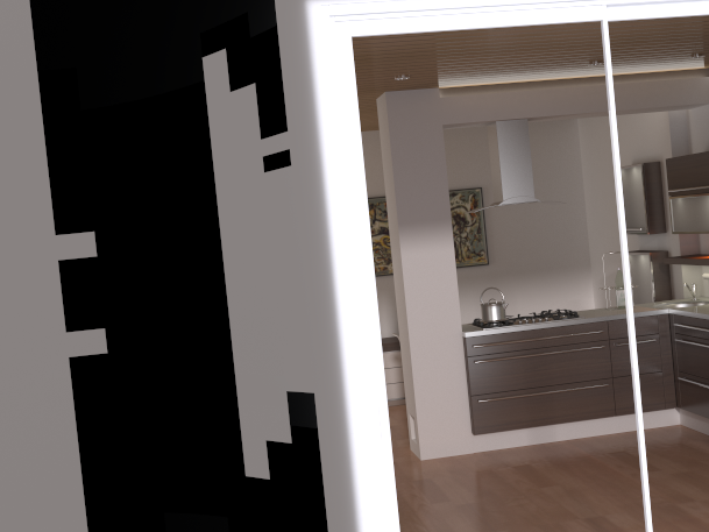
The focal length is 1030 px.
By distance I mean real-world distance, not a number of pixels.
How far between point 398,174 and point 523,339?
152 cm

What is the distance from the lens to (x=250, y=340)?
3923 millimetres

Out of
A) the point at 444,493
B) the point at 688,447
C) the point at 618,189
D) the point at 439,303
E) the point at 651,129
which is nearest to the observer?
the point at 618,189

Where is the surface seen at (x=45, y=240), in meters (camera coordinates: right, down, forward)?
(-1.13, -0.09, 3.81)

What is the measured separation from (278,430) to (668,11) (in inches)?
90.8

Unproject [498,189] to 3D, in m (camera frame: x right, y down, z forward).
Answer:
(1.09, -0.58, 7.76)

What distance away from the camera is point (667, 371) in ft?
25.4

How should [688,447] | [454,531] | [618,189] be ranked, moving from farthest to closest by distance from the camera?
1. [688,447]
2. [454,531]
3. [618,189]

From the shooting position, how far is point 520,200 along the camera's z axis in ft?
25.2

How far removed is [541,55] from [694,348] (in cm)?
249

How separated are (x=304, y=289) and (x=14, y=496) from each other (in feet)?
4.26

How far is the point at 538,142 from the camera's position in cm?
1066

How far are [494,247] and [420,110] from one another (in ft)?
11.2

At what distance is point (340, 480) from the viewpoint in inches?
157

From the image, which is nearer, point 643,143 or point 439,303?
point 439,303

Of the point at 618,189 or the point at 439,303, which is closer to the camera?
the point at 618,189

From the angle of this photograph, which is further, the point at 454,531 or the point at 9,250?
the point at 454,531

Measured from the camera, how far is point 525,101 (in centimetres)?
760

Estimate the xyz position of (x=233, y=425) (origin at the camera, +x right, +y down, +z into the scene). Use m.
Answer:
(-0.46, 0.60, 3.92)

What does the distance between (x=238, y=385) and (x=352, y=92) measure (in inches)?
47.4

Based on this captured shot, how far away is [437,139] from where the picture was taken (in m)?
7.52

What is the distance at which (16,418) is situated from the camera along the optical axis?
3815mm

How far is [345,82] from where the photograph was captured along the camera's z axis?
13.1 ft
